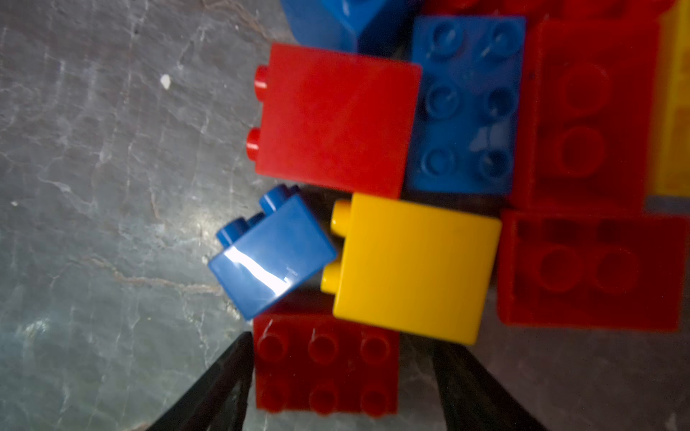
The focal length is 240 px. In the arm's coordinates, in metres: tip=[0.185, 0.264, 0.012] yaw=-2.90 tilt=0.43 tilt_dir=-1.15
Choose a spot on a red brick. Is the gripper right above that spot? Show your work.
Red brick: at (324, 367)
Spot straight below the gripper: (342, 349)
Offset right in the image ≈ -0.004 m
Offset up in the image ≈ 0.003 m
Image right, in the arm's axes = (cos(yaw), sin(yaw)) = (cos(-2.90), sin(-2.90)) = (-0.971, -0.239)
Image up, in the arm's axes = (-sin(yaw), cos(yaw)) = (0.239, -0.971)
Move = offset right × image right + offset up × image up = -0.004 × (-0.971, -0.239) + 0.003 × (0.239, -0.971) = (0.005, -0.002) m
New position = tip + move = (0.185, 0.264) + (0.005, -0.002) = (0.190, 0.262) m
Distance to move = √(0.005² + (-0.002)²) = 0.005 m
Lined up (within 0.02 m)? 0.005 < 0.02, so yes
